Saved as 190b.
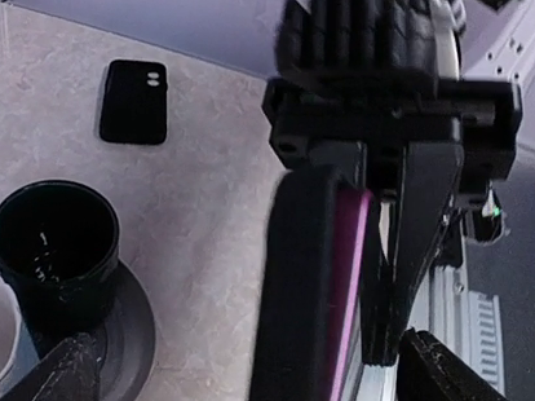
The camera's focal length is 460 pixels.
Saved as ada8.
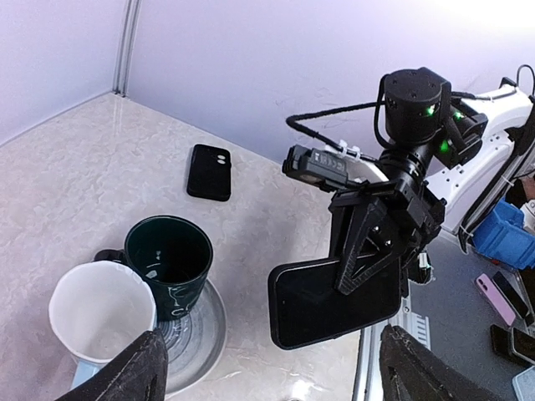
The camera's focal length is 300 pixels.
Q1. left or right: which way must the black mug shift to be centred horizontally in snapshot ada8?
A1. Right

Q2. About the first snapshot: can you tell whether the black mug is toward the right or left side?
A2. Left

